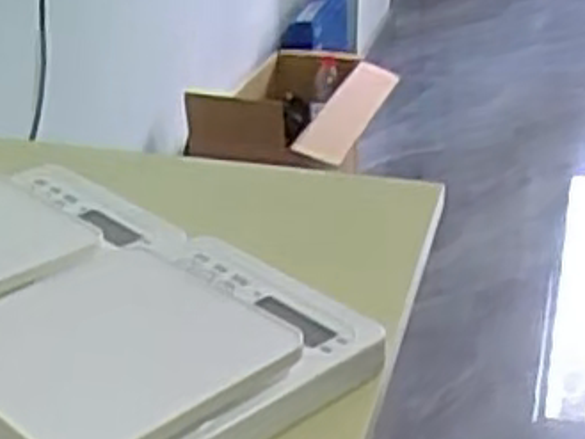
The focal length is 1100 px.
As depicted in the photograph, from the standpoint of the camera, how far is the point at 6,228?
587 mm

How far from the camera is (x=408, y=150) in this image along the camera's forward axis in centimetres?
263.1

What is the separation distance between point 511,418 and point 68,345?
4.351ft

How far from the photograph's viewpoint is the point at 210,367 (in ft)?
1.624

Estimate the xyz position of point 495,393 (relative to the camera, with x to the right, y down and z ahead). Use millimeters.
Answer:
(330, 284, 1778)

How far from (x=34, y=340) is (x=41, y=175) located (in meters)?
0.189

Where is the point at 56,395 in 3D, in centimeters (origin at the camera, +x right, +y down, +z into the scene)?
(-10.5, 7.9, 48.8)

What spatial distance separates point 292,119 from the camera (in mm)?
2094

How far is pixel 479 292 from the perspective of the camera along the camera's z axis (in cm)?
201.6

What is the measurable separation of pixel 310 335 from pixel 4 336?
136 millimetres

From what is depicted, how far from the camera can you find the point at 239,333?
492 millimetres

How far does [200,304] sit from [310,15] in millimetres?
2273

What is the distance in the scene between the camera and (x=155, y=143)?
9.501 ft

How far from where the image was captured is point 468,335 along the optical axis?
188.9 cm

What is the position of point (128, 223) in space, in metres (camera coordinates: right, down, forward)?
(-0.090, 0.002, 0.605)

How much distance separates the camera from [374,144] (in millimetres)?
2628
